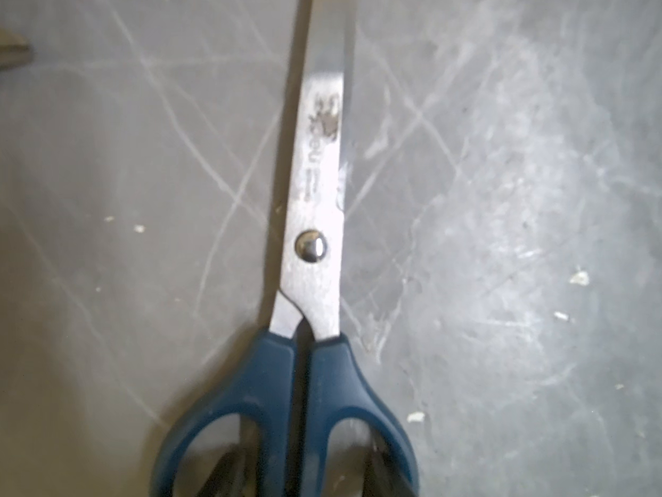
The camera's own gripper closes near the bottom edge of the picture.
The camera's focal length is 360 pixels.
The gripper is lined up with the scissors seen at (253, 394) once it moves 11 millimetres left and 26 millimetres up.
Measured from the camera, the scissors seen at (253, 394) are 84 millimetres away.
